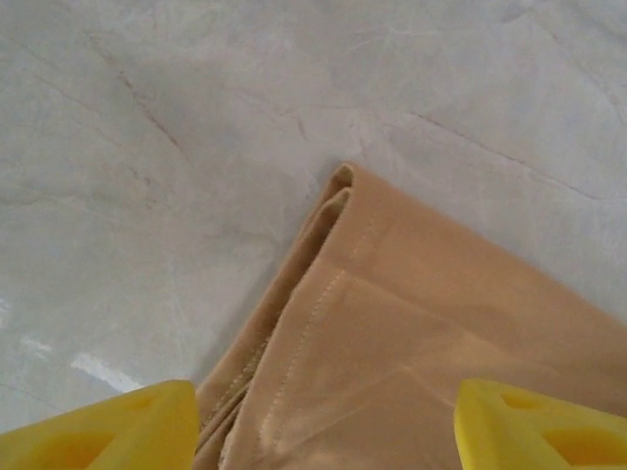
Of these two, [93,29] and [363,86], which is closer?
[93,29]

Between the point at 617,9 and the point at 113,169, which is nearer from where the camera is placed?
the point at 113,169

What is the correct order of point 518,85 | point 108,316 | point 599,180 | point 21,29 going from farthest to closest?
1. point 599,180
2. point 518,85
3. point 108,316
4. point 21,29

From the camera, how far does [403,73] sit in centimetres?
15.7

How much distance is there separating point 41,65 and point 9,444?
0.103 m

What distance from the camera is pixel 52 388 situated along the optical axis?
0.497 ft

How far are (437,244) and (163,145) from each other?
0.339 feet

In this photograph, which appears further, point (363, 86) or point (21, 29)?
point (363, 86)

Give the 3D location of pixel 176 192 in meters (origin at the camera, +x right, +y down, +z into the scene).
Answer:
(-0.043, -0.014, 0.146)

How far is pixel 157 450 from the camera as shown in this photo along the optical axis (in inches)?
2.94

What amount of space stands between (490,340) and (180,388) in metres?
0.149

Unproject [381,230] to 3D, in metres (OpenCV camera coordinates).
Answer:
(0.024, -0.002, 0.164)

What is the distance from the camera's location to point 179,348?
0.525 ft

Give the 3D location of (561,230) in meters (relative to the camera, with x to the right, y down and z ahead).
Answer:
(0.107, -0.002, 0.195)

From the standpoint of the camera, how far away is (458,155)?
17.1 centimetres

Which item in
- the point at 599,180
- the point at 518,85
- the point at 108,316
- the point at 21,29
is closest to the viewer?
the point at 21,29

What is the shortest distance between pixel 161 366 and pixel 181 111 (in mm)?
86

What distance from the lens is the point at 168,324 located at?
157 mm

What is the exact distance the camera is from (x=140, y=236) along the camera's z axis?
0.481 ft

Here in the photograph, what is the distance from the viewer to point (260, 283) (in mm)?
162

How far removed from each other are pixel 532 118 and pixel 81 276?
17.1cm

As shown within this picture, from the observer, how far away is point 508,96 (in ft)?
0.560

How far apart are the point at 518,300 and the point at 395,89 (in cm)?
10.4
